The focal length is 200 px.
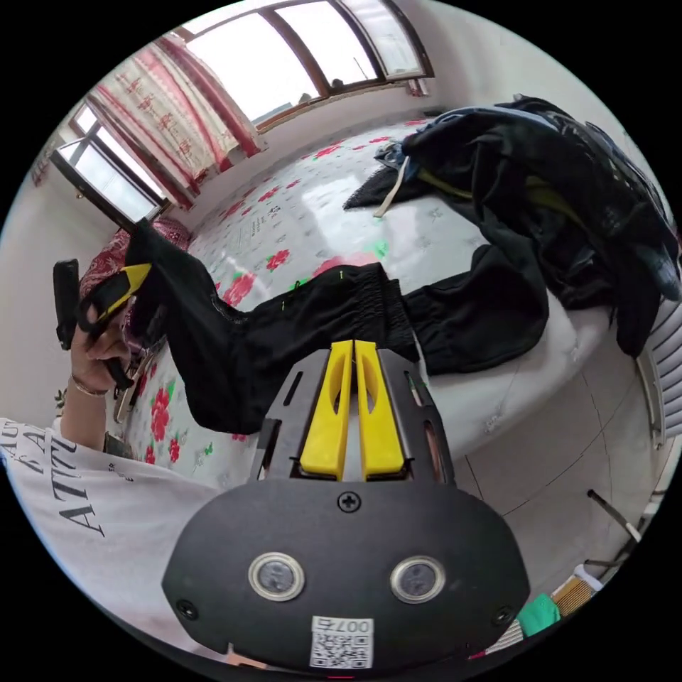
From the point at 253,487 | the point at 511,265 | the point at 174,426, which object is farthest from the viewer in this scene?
the point at 174,426

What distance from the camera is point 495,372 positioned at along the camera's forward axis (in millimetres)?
259

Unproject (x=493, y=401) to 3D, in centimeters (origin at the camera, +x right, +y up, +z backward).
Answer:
(23.1, -8.1, -24.9)

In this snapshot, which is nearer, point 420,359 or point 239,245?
point 420,359

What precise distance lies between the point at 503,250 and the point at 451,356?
9.84 inches

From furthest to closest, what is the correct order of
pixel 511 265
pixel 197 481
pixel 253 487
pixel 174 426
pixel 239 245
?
1. pixel 239 245
2. pixel 174 426
3. pixel 197 481
4. pixel 511 265
5. pixel 253 487

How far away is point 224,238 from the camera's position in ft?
3.29

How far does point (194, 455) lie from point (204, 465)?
65 mm

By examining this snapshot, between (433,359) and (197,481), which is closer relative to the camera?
(433,359)

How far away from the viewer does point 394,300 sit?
0.34 metres

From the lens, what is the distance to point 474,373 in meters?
0.27

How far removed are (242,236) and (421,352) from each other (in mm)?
1039

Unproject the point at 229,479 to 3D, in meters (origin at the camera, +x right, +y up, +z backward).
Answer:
(-0.269, -0.306, -0.363)

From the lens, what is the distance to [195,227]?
5.009 feet

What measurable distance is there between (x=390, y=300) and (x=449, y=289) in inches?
4.56

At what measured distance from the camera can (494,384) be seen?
0.837 feet

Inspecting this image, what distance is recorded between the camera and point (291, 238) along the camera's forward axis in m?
0.64

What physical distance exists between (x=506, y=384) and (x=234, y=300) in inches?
30.84

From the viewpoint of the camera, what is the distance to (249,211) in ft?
3.39

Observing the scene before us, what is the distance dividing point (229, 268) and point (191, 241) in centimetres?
134.9

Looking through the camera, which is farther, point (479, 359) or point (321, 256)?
point (321, 256)

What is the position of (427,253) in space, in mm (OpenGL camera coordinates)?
(189, 215, -396)

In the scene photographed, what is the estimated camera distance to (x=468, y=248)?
0.36m
